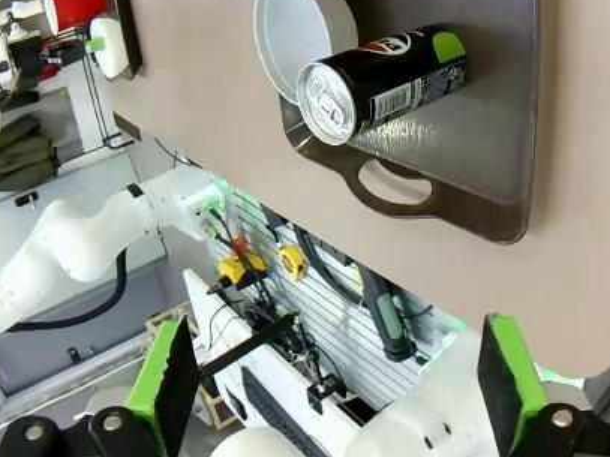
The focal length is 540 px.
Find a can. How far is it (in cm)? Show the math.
Position in the image: (360, 89)
Edge pixels: (365, 44), (399, 116)
Size in the image = sqrt((399 - 365)**2 + (116 - 44)**2) = 80 px
Real size ~ 4.9 cm
Depth = focal length * real size / size in the image = 540 * 4.9 / 80 = 33.1 cm
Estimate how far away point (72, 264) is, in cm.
98.8
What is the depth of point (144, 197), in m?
1.120
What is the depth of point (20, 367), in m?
4.033
